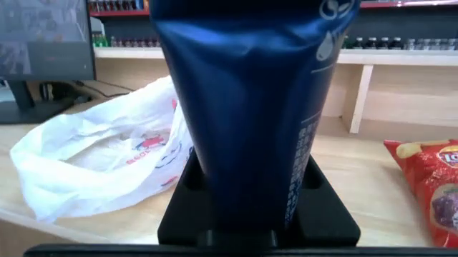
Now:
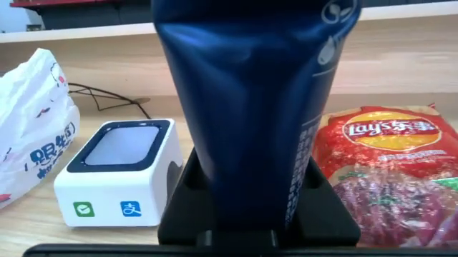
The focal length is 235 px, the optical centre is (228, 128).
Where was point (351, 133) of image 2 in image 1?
[448, 160]
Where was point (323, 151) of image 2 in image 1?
[422, 173]
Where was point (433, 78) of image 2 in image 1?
out of view
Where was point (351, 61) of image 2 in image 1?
[420, 96]
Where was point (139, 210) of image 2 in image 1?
hidden
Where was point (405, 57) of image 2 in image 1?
out of view
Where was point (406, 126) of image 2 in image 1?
out of view
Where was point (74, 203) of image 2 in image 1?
hidden
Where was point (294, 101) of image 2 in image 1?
on the gripper
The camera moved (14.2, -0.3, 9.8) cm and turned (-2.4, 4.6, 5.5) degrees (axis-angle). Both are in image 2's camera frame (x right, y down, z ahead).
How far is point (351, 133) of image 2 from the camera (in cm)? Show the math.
Same point in image 1: (448, 160)
Lens distortion: small
With the camera's turn undone = (448, 160) rotated by (2.4, -4.6, -5.5) degrees = (416, 129)
Shift in x = 416 - 351 = 65 px
Pixels from centre = 416 - 228 = 188 px
Depth = (focal length * move right - pixels from centre * move ahead) / shift = (235 * 14.2 - 188 * 9.8) / 65 = (3337 - 1842.4) / 65 = 1494.6 / 65 = 23.0 cm
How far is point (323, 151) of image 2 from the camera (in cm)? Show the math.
Same point in image 1: (422, 173)
Lens distortion: small
With the camera's turn undone = (422, 173) rotated by (2.4, -4.6, -5.5) degrees = (394, 144)
Shift in x = 394 - 323 = 71 px
Pixels from centre = 394 - 228 = 166 px
Depth = (focal length * move right - pixels from centre * move ahead) / shift = (235 * 14.2 - 166 * 9.8) / 71 = (3337 - 1626.8) / 71 = 1710.2 / 71 = 24.1 cm
